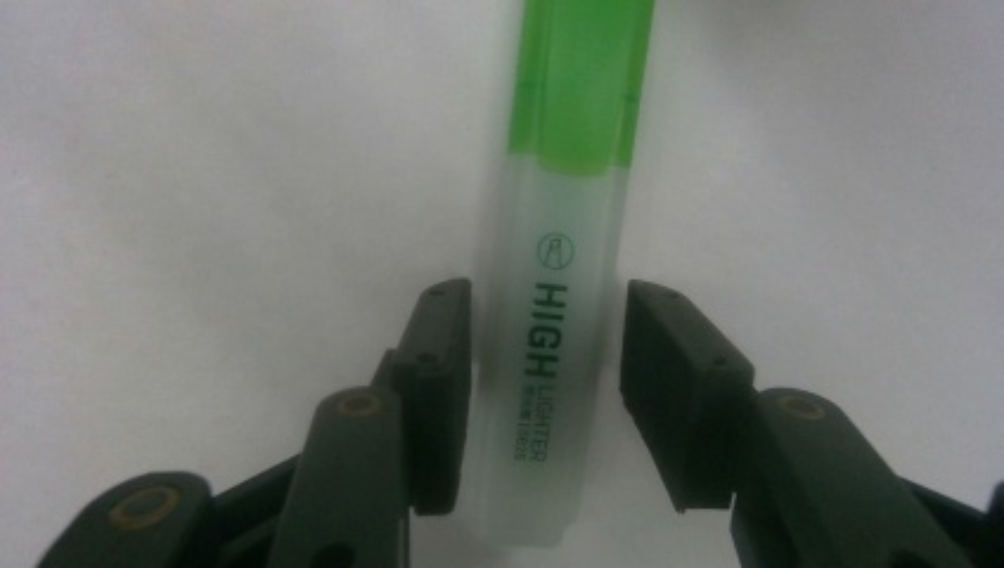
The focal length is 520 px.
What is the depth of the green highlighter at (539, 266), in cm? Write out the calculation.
Actual span ≈ 2.1 cm
Edge pixels: (495, 261), (610, 276)
Apparent span = √((610 - 495)² + (276 - 261)²) = 116 px
Distance = focal length × actual span / apparent span = 520 × 2.1 / 116 = 9.4 cm
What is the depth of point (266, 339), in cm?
12.1
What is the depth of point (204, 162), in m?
0.113
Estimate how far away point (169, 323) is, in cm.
11.9
